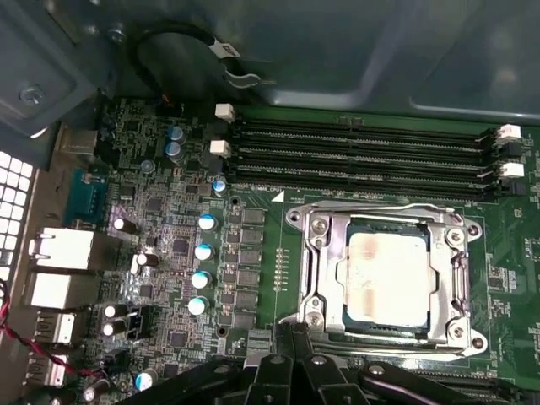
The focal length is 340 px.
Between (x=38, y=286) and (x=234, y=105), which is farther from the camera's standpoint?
(x=234, y=105)

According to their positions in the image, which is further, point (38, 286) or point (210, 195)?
point (210, 195)

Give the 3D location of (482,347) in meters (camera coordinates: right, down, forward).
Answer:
(0.106, 0.069, 0.164)

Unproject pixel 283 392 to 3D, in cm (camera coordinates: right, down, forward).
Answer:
(0.4, 4.8, 8.6)

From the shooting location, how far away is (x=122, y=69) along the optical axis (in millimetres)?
161

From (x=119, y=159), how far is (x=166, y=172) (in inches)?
1.11

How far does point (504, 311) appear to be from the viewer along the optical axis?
0.168 m

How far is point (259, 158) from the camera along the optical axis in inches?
7.15

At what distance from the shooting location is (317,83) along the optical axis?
17.5cm

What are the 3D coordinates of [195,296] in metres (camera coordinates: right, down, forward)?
(-0.037, 0.045, 0.170)

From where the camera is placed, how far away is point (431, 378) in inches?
6.25

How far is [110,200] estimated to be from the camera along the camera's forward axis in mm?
181

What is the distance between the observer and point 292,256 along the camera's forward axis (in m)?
0.174

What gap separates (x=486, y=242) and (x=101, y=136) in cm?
20.7

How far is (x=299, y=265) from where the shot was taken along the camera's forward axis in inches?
6.81

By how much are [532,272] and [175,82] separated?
212 millimetres

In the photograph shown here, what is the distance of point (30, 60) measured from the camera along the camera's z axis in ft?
0.365

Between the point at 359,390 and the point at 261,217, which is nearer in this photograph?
the point at 359,390

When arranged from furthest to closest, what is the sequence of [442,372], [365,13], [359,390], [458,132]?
1. [458,132]
2. [442,372]
3. [365,13]
4. [359,390]

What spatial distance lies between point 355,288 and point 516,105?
0.427 feet

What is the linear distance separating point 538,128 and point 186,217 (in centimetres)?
20.6

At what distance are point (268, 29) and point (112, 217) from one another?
122 millimetres

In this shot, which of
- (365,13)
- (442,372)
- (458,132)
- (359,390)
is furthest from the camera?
(458,132)
